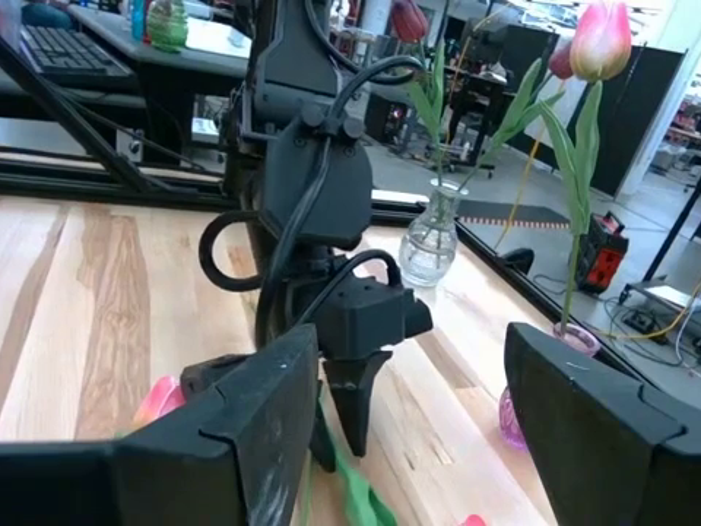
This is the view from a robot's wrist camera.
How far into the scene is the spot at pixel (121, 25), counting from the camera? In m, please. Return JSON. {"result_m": 1.073}
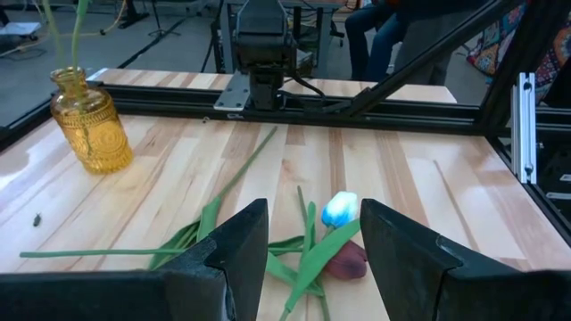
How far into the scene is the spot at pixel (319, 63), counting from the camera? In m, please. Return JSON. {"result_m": 2.143}
